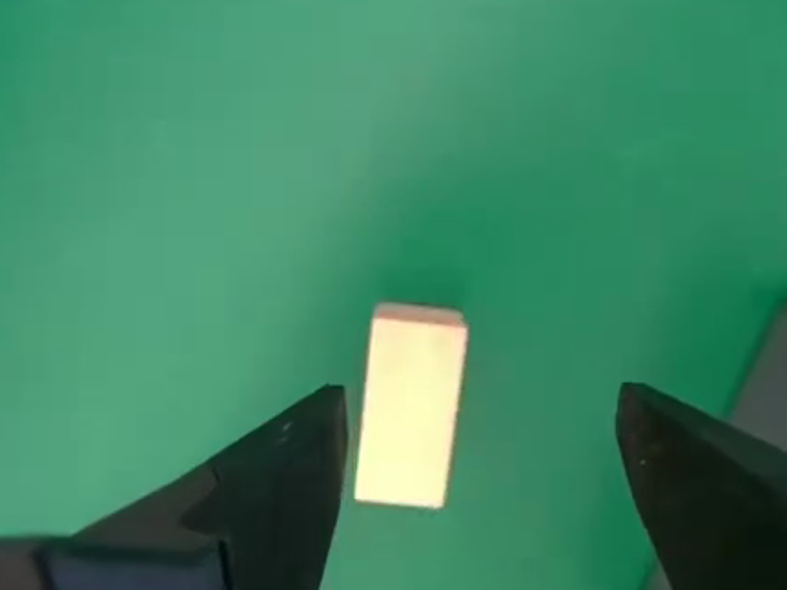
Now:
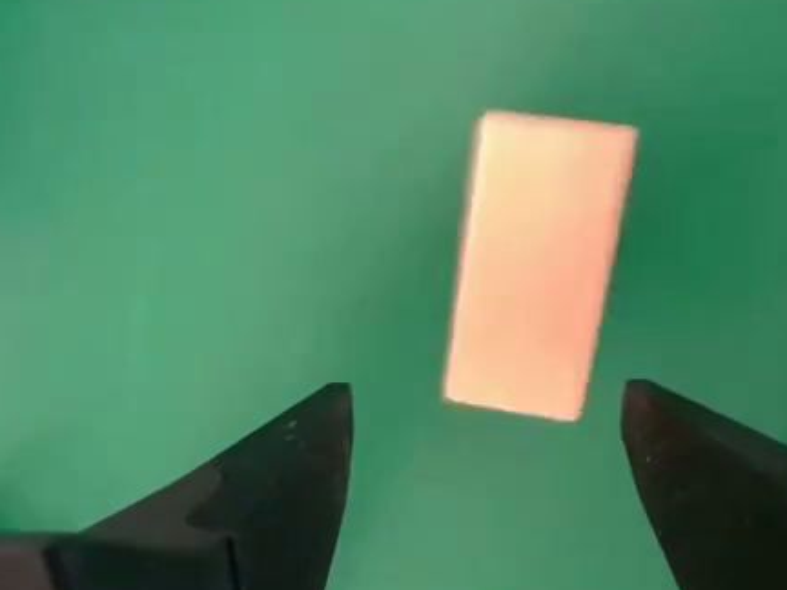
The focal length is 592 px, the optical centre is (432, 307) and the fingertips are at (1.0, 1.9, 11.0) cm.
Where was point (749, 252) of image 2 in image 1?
[548, 390]
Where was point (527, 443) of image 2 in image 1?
[408, 531]
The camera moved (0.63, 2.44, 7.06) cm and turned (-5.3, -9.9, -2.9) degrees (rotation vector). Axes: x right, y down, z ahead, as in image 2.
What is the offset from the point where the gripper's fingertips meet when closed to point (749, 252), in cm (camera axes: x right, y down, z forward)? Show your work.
Same point in image 1: (548, 390)
Lens distortion: small
Corrected for the turn = (548, 390) rotated by (5.3, 9.9, 2.9) degrees = (654, 346)
Parallax in x = 654 - 749 = -95 px
Pixels from centre = 654 - 432 = 222 px
Depth = (focal length * move right - pixels from centre * move ahead) / parallax = (592 * 0.63 - 222 * 7.06) / (-95) = (372.96 - 1567.32) / (-95) = -1194.36 / (-95) = 12.6 cm
Right of the camera = (x - centre x) * depth / focal length = (749 - 432) * 12.6 / 592 = 6.7 cm
Down from the camera = (y - centre y) * depth / focal length = (252 - 307) * 12.6 / 592 = -1.2 cm
Offset = (right, down, depth) - fingertips = (6.7, -1.2, 12.6) - (1.0, 1.9, 11.0) = (5.7, -3.1, 1.6) cm
Is that point where the fingertips would close? no
